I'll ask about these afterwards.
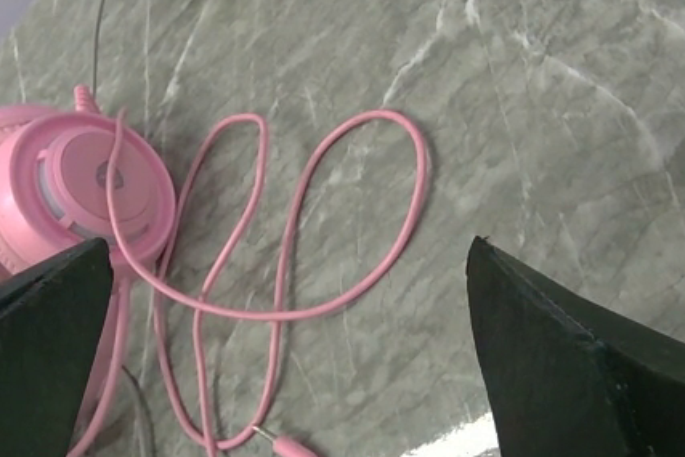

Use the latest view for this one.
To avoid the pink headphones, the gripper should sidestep right.
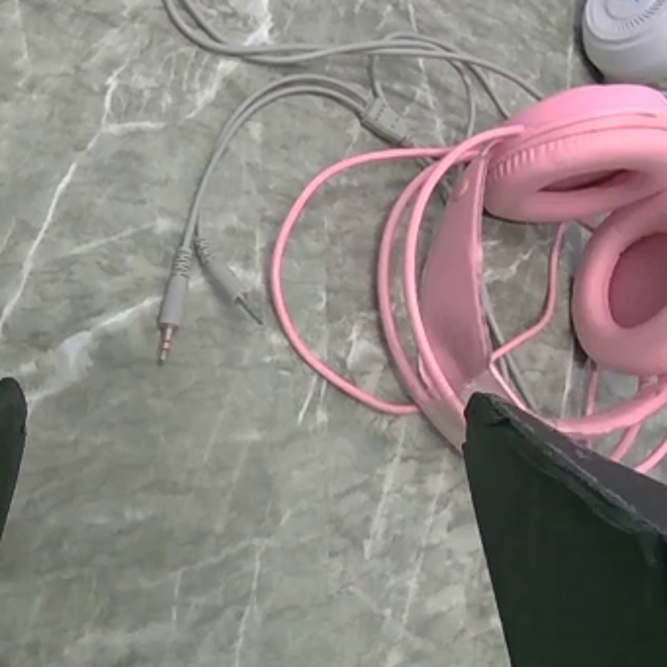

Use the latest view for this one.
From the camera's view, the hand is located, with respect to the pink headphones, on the left.
